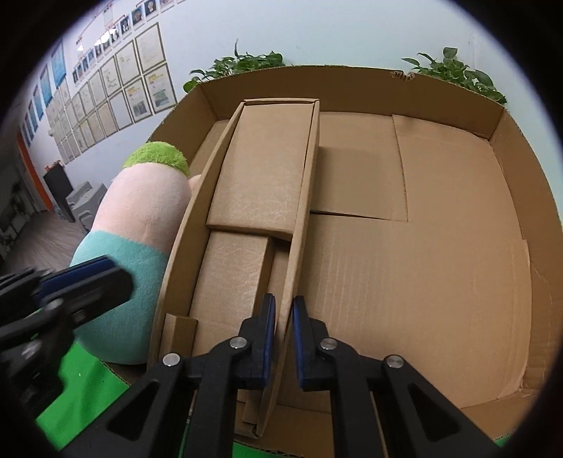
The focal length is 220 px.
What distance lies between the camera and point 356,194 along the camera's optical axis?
0.202 meters

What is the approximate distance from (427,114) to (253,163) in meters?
0.255

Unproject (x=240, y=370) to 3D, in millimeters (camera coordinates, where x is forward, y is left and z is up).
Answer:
(67, 15, -45)

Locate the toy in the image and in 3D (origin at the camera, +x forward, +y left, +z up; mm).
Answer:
[140, 218], at (126, 98, 18)

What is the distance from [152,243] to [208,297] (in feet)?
0.185

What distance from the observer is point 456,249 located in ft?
0.512

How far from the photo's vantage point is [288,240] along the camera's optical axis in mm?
158

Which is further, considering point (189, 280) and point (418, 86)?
point (418, 86)

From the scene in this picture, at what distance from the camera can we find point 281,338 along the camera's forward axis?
10.6 cm

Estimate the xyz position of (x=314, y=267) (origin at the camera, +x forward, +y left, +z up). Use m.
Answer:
(0.181, -0.026, -0.019)

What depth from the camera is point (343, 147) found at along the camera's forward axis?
0.230m

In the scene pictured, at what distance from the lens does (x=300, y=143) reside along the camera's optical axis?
0.544 ft

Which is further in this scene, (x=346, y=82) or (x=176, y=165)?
(x=346, y=82)

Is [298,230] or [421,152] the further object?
[421,152]

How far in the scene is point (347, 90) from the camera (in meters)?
0.223

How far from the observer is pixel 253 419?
0.090 m

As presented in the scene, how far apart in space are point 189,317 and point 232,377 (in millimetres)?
100

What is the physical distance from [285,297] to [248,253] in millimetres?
56

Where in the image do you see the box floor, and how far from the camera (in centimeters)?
(422,247), 16.6 centimeters
